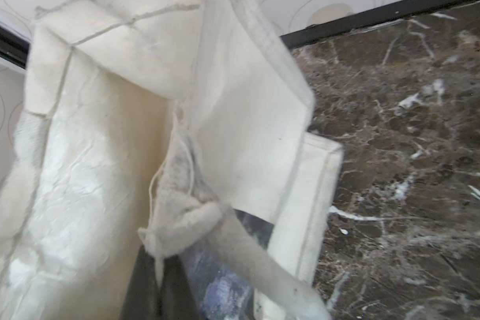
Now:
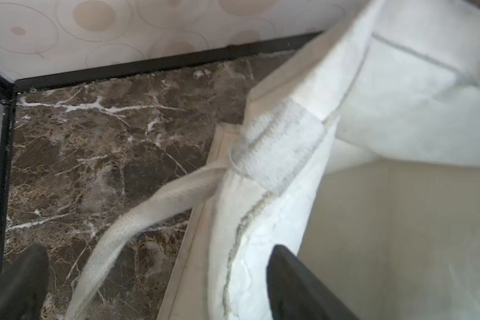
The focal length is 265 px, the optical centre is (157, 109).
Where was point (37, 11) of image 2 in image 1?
hidden
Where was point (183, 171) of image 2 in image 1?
hidden
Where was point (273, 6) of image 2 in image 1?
out of view
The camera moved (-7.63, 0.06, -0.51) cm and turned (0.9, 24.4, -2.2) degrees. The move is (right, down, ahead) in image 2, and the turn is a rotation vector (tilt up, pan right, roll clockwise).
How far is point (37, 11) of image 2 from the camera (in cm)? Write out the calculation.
Match in image 1: hidden, so can't triangulate
Depth by eye ~ 34.6 cm
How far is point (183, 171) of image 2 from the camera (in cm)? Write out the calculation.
Match in image 1: hidden, so can't triangulate
Depth by eye ~ 37.8 cm
